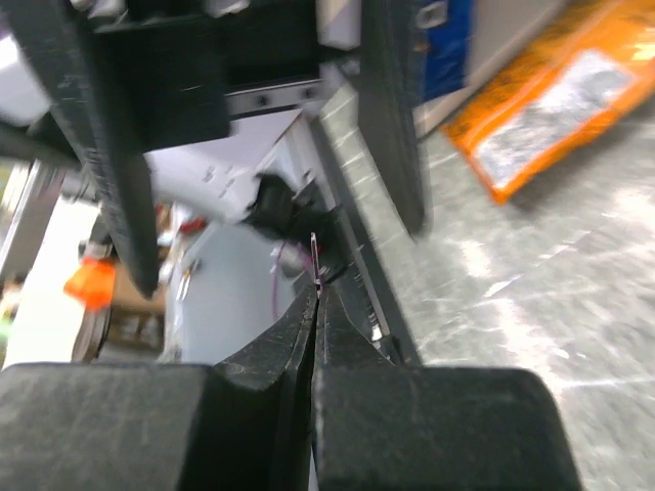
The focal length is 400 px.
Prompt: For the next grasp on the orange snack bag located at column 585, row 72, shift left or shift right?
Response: Right

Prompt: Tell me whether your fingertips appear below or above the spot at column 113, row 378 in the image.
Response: Above

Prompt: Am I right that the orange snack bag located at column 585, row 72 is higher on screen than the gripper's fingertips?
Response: Yes

